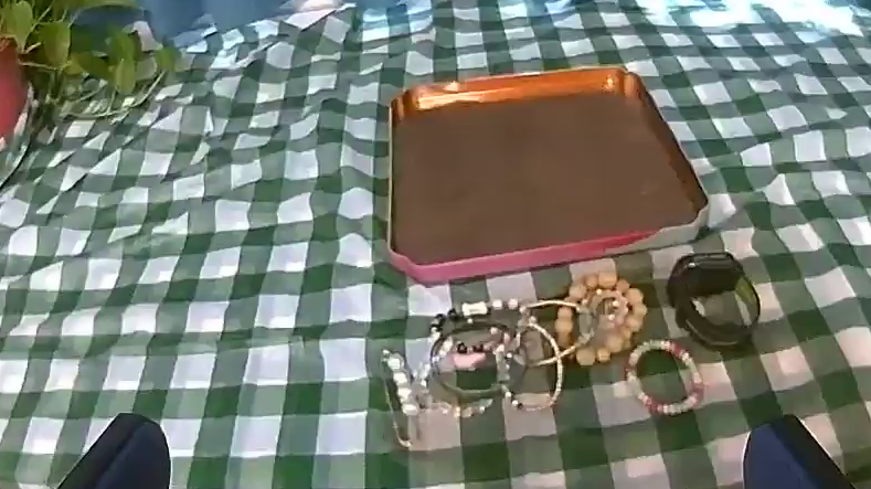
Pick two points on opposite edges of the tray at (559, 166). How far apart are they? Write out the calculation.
Physical span: about 26.1 cm
Opposite edges: (389, 189), (682, 153)
Apparent span = sqrt((682 - 389)^2 + (189 - 153)^2) = 295 px
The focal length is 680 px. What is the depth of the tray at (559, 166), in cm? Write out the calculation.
Distance = focal length * physical span / apparent span = 680 * 26.1 / 295 = 60.2 cm
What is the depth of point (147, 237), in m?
0.571
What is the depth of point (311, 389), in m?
0.440
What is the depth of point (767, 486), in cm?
10.0
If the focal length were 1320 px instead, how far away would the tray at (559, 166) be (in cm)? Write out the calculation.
Distance = focal length * physical span / apparent span = 1320 * 26.1 / 295 = 116.8 cm
